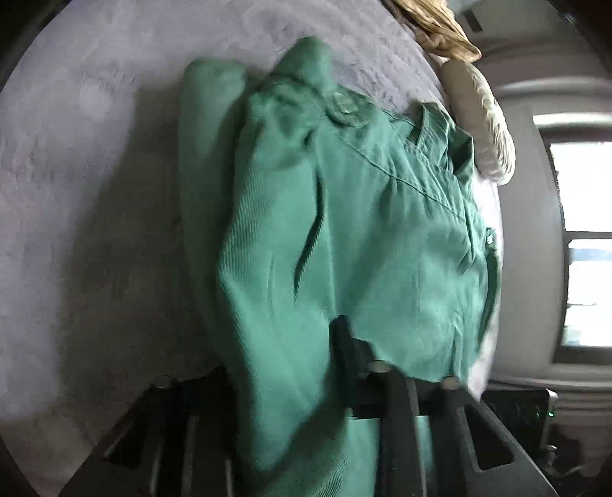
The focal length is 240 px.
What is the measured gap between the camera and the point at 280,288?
0.090 meters

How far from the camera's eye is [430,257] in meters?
0.174

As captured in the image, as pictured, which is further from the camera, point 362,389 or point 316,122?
point 316,122

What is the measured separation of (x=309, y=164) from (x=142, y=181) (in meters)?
0.079

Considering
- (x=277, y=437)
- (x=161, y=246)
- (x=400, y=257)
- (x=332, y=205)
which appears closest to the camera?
(x=277, y=437)

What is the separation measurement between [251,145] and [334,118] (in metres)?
0.060

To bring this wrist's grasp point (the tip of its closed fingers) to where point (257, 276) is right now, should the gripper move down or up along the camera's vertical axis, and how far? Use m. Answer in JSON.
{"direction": "up", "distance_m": 0.029}

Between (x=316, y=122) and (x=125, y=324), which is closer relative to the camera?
(x=125, y=324)

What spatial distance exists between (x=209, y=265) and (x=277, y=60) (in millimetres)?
147

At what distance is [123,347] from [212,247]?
6.8 centimetres

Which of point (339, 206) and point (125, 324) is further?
point (339, 206)

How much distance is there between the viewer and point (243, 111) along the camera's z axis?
0.097m

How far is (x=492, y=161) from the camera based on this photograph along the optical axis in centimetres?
41.6

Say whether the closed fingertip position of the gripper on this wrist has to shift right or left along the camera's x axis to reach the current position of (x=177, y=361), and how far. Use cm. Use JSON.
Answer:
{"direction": "left", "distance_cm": 6.2}

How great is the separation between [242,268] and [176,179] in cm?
5.6

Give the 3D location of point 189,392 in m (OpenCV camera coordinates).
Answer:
(-0.043, 0.049, 0.069)

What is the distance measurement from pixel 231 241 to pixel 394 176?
120 millimetres

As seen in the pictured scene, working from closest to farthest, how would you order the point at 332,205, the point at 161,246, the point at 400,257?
the point at 161,246, the point at 332,205, the point at 400,257

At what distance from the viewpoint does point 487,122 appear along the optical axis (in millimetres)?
354

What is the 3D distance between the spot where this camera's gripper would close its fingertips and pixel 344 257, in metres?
0.041

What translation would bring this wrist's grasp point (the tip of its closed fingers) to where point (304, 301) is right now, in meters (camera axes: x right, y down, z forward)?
(-0.001, -0.017, -0.032)

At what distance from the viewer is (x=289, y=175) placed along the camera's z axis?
0.095 m

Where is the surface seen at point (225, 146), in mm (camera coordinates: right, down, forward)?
(-35, -49, 91)

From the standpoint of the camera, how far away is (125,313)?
8.2 centimetres

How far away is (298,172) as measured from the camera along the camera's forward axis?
100 millimetres

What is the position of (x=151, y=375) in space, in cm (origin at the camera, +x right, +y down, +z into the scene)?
(-7.5, 5.6, 8.7)

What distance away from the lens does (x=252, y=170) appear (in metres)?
0.084
